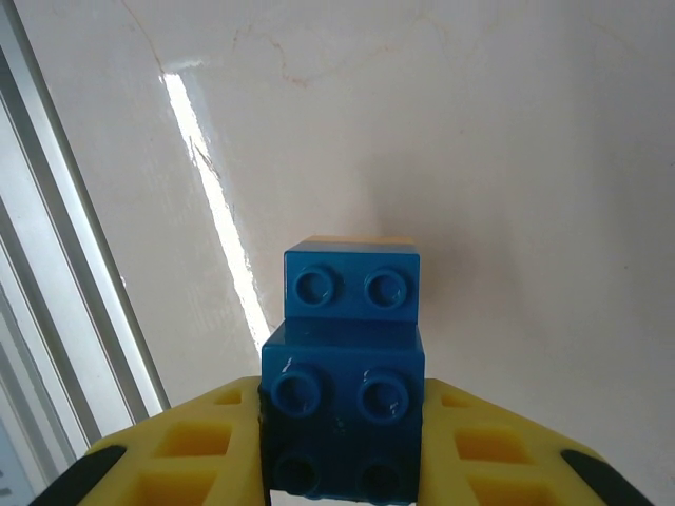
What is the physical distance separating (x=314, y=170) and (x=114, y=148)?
92 millimetres

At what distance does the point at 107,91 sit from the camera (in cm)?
18.1

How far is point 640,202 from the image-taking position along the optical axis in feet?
0.543

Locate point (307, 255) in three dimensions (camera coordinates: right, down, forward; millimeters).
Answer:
(-6, 1, 92)

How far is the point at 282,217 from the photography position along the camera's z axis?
0.182m

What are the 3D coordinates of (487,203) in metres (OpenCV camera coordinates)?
(0.063, -0.020, 0.172)

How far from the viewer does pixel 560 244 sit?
17.1cm

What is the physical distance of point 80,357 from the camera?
0.206 metres

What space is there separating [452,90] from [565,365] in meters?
0.127

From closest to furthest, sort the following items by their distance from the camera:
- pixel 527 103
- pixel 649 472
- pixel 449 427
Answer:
pixel 449 427
pixel 527 103
pixel 649 472

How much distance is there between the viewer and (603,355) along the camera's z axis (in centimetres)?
17.8

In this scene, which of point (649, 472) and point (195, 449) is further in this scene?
point (649, 472)

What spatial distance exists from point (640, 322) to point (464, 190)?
0.307ft

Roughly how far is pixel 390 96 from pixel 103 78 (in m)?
0.125

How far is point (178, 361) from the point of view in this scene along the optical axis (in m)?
0.200

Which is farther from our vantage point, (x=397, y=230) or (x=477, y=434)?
(x=397, y=230)

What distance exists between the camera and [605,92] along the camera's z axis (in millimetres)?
160

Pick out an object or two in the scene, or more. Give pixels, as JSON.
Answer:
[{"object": "orange plastic brick", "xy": [353, 242]}]
